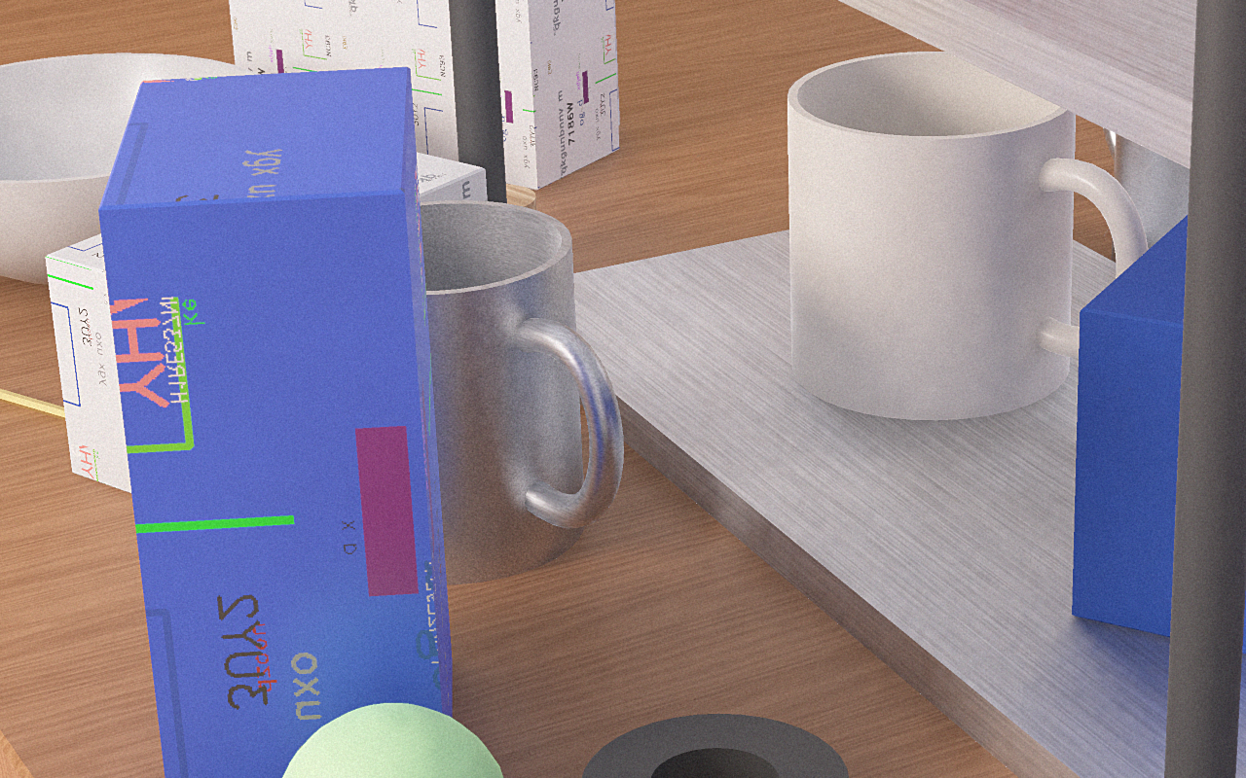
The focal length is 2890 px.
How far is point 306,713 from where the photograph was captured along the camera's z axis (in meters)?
0.710

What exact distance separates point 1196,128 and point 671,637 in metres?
0.276

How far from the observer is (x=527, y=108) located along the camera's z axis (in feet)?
3.826

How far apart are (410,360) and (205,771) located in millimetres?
122

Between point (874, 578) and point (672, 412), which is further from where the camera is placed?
point (672, 412)

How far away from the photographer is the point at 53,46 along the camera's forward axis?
1.398 m

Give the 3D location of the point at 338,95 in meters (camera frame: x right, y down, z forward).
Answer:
(-0.071, -0.074, 0.725)

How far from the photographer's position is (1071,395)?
933 mm

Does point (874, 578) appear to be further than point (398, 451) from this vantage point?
Yes

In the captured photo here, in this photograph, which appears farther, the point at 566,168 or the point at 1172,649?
the point at 566,168

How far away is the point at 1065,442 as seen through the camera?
2.953 ft

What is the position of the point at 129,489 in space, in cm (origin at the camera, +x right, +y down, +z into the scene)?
(-15.8, 3.2, 92.6)

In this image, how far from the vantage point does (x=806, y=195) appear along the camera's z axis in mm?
917

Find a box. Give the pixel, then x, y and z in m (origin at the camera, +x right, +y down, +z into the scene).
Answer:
(277, 408), at (-0.081, 0.005, 0.677)

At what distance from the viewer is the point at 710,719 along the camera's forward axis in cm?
74.4

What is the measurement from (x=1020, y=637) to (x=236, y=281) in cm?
24.9

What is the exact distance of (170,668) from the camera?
2.306 feet
